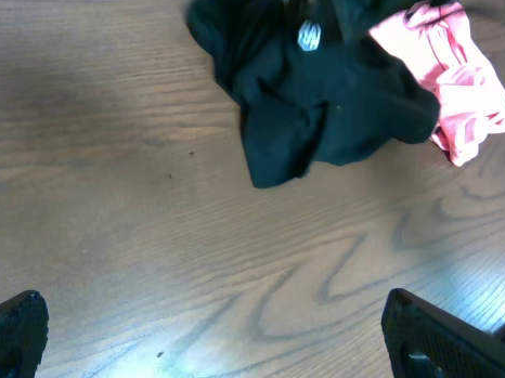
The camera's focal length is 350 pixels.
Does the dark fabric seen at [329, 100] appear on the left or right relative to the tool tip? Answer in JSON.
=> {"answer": "right"}
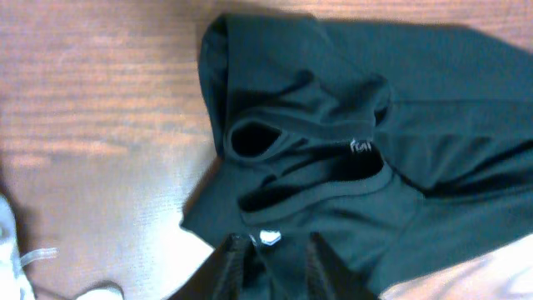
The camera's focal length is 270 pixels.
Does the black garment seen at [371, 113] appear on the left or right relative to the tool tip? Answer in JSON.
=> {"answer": "right"}
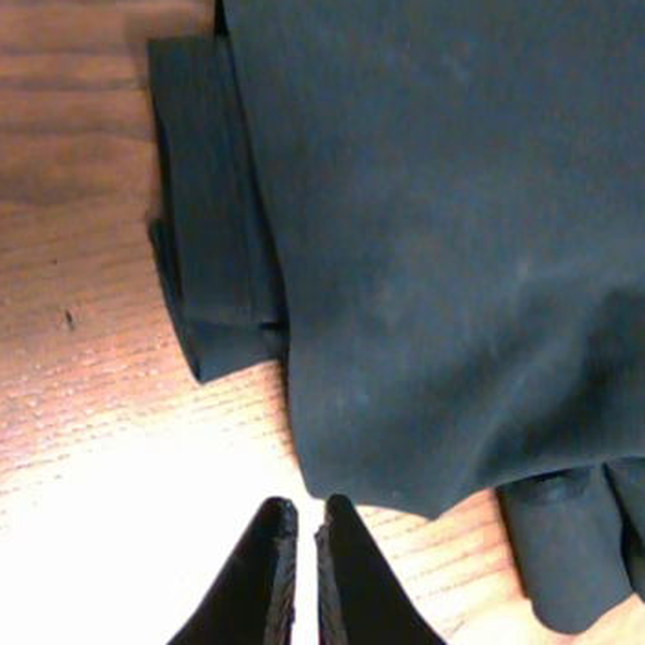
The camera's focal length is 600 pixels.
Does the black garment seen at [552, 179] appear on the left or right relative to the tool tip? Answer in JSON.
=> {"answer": "right"}
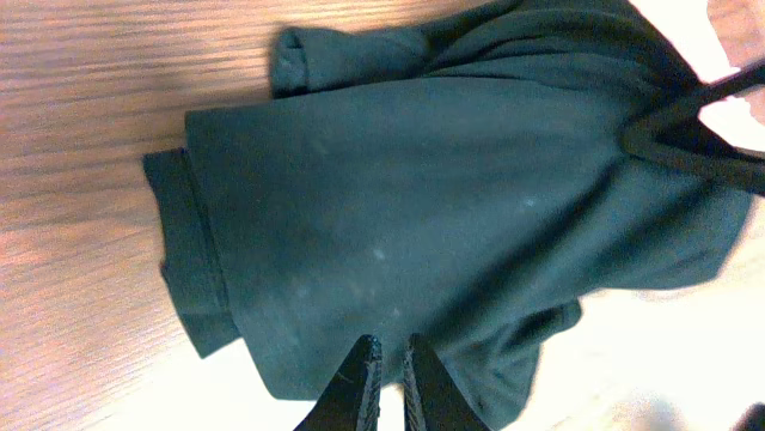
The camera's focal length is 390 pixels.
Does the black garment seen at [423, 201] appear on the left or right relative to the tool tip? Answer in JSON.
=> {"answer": "right"}
